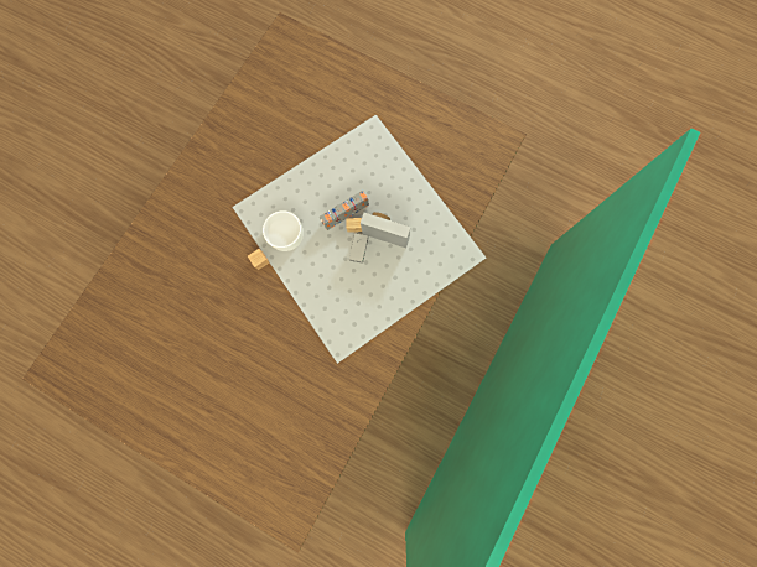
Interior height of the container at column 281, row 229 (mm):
34 mm
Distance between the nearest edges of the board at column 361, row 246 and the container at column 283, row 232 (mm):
125 mm
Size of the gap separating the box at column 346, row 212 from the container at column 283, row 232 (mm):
49 mm
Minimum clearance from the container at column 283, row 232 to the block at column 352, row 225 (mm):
109 mm
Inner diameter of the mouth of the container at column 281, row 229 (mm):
86 mm
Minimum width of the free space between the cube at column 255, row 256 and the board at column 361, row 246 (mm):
196 mm
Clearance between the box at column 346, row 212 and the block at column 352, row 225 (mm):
9 mm
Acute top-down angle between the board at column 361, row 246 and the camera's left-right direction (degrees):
78 degrees
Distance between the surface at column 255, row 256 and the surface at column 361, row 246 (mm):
253 mm
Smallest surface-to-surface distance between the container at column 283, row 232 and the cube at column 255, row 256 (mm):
25 mm
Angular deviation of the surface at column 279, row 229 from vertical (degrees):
90 degrees
